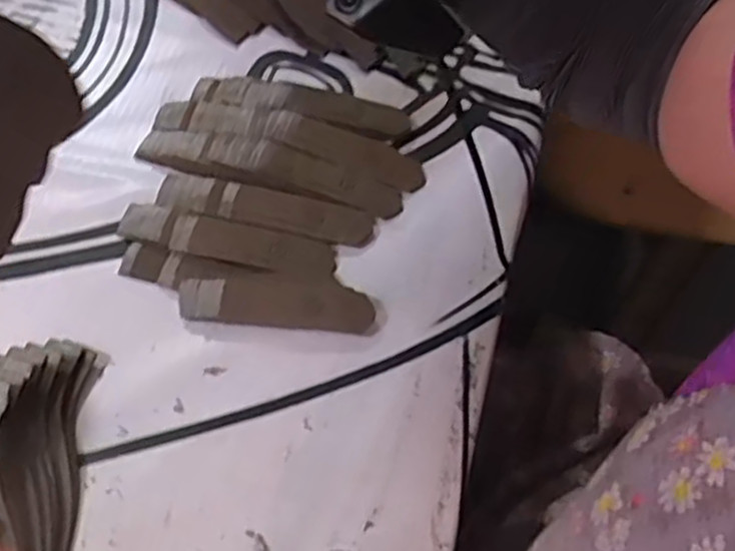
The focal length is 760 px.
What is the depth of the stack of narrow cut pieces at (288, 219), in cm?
54.4
